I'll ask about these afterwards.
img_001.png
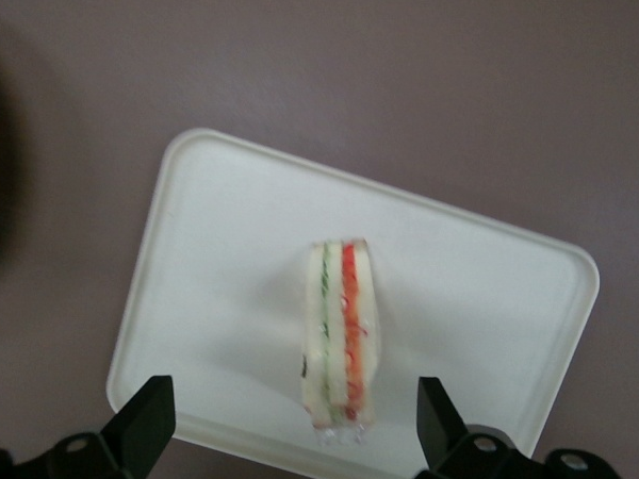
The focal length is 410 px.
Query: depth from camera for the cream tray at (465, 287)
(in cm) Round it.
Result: 35 cm
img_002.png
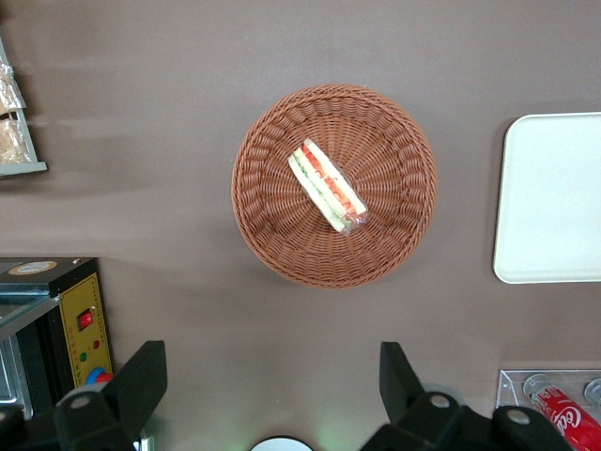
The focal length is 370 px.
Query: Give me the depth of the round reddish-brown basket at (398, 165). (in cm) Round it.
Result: 55 cm
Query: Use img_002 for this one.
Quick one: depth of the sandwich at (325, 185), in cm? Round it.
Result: 48 cm
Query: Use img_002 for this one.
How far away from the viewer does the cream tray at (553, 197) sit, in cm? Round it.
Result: 57 cm
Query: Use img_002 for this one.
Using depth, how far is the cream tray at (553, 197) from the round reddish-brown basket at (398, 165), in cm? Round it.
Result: 25 cm
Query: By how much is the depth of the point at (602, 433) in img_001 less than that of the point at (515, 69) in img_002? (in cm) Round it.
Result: 16 cm
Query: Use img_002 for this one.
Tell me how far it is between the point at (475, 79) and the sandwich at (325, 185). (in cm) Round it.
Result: 28 cm
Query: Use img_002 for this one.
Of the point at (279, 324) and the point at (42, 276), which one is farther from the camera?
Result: the point at (279, 324)
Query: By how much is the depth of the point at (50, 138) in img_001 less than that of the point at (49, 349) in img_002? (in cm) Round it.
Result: 16 cm
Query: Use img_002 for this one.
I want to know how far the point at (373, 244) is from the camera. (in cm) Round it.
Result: 58 cm
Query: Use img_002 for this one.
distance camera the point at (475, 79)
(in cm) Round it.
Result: 53 cm
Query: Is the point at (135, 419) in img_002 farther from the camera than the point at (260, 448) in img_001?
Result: no
